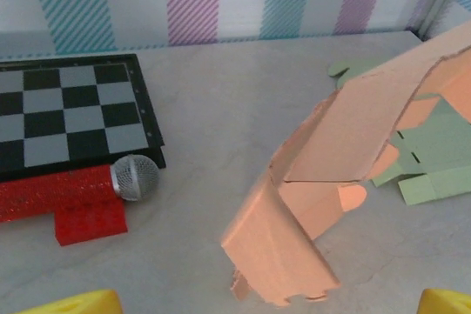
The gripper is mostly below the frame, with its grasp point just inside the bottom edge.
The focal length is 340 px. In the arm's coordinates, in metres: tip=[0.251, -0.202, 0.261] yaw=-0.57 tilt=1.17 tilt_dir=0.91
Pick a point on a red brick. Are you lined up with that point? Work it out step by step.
Red brick: pixel (90, 223)
Where the gripper would land if lowered vertically: below the picture
Offset right in the picture ≈ -0.132 m
Offset up in the picture ≈ 0.154 m
Picture right, in the arm's axes = (cos(yaw), sin(yaw)) = (cos(-0.57), sin(-0.57)) = (0.842, -0.540)
Picture up, in the arm's axes = (-sin(yaw), cos(yaw)) = (0.540, 0.842)
Move = offset right × picture right + offset up × picture up = -0.132 × (0.842, -0.540) + 0.154 × (0.540, 0.842) = (-0.028, 0.201) m
Goal = tip + move = (0.251, -0.202) + (-0.028, 0.201) = (0.223, -0.001) m
Length of the move = √((-0.028)² + 0.201²) = 0.203 m
Lined up (within 0.02 m)? 0.203 ≥ 0.02, so no
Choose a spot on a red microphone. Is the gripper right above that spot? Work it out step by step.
Red microphone: pixel (80, 192)
Where the gripper would land if lowered vertically: below the picture
Offset right in the picture ≈ -0.147 m
Offset up in the picture ≈ 0.178 m
Picture right, in the arm's axes = (cos(yaw), sin(yaw)) = (cos(-0.57), sin(-0.57)) = (0.842, -0.540)
Picture up, in the arm's axes = (-sin(yaw), cos(yaw)) = (0.540, 0.842)
Move = offset right × picture right + offset up × picture up = -0.147 × (0.842, -0.540) + 0.178 × (0.540, 0.842) = (-0.028, 0.229) m
Goal = tip + move = (0.251, -0.202) + (-0.028, 0.229) = (0.223, 0.027) m
Length of the move = √((-0.028)² + 0.229²) = 0.231 m
Lined up (within 0.02 m)? 0.231 ≥ 0.02, so no
